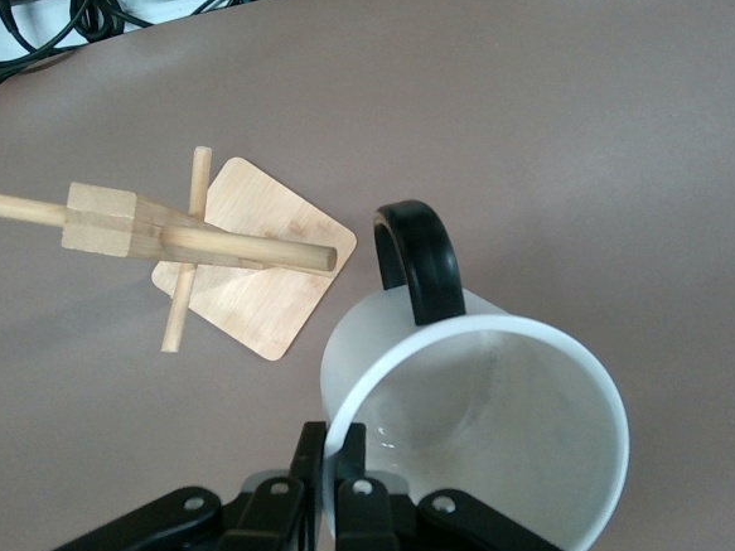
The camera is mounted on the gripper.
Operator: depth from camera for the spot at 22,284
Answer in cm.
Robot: 51.1 centimeters.
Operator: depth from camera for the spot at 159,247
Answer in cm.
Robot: 21.4 centimeters.
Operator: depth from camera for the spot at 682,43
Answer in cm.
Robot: 54.8 centimeters.
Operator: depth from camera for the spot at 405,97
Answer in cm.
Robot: 53.2 centimeters.
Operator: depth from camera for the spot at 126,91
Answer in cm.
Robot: 51.8 centimeters.
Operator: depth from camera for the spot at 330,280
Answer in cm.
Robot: 51.8 centimeters.
